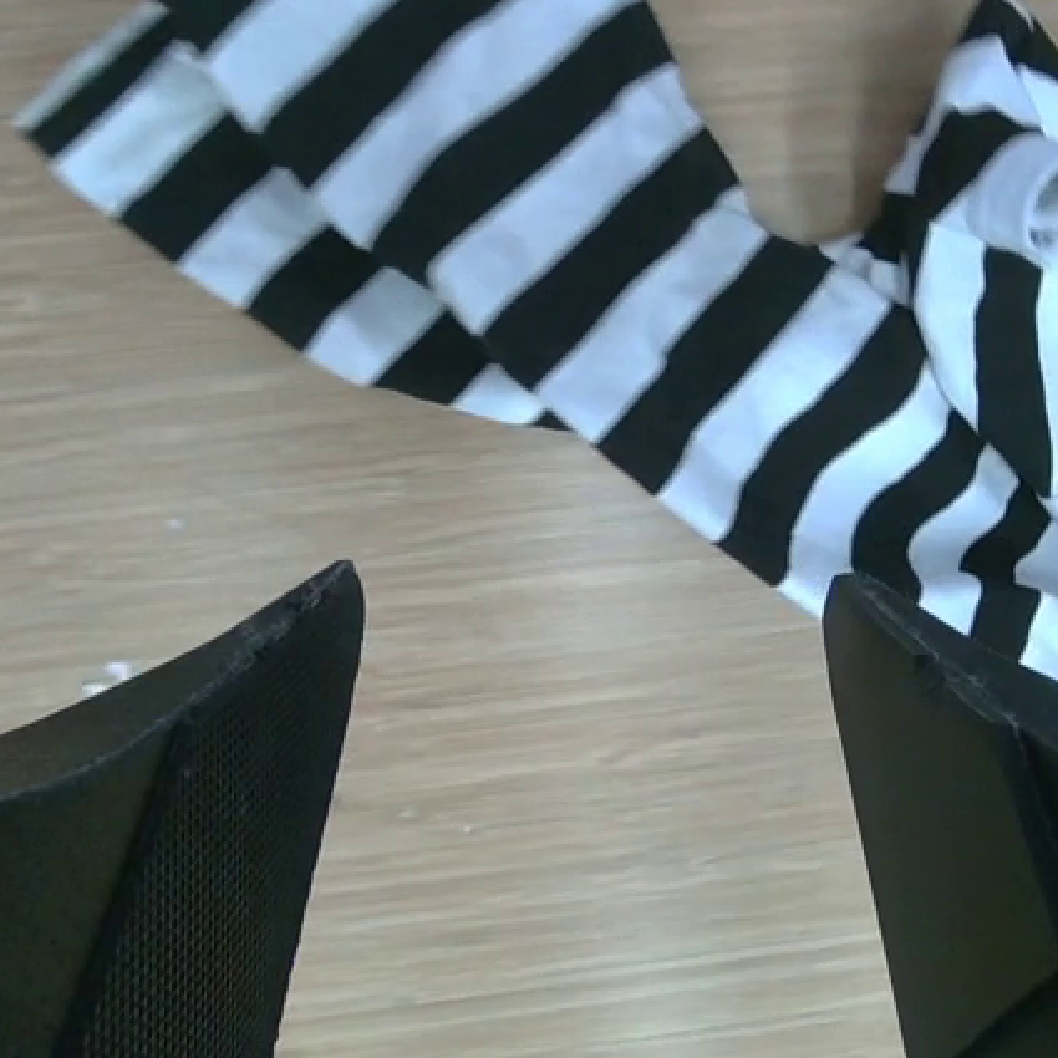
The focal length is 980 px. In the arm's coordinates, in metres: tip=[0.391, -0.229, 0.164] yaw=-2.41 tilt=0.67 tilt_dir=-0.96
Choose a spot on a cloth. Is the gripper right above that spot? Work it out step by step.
Cloth: pixel (389, 110)
Where the gripper would land: (561, 435)
Gap right in the image ≈ -0.041 m
Gap up in the image ≈ 0.084 m
Image right, in the arm's axes = (cos(yaw), sin(yaw)) = (cos(-2.41), sin(-2.41)) = (-0.744, -0.668)
Image up, in the arm's axes = (-sin(yaw), cos(yaw)) = (0.668, -0.744)
Move = gap right · image right + gap up · image up = -0.041 · (-0.744, -0.668) + 0.084 · (0.668, -0.744) = (0.087, -0.035) m
Goal = tip + move = (0.391, -0.229) + (0.087, -0.035) = (0.478, -0.264) m
Length of the move = √(0.087² + (-0.035)²) = 0.094 m
Lined up (within 0.02 m)? 0.094 ≥ 0.02, so no
